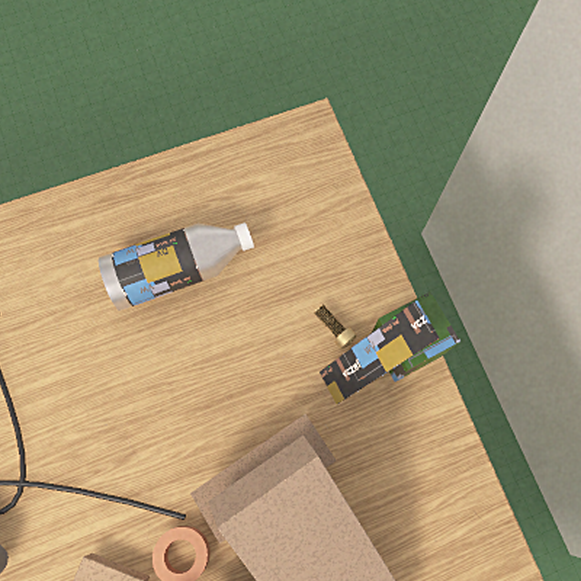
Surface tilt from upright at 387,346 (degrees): 35
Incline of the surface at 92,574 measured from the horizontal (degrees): 0
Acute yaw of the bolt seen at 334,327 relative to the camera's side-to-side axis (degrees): 49
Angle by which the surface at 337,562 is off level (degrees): 35
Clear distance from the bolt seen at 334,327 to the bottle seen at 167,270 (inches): 4
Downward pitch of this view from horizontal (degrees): 74
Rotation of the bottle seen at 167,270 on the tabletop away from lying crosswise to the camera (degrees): 21
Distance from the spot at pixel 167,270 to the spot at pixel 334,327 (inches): 8
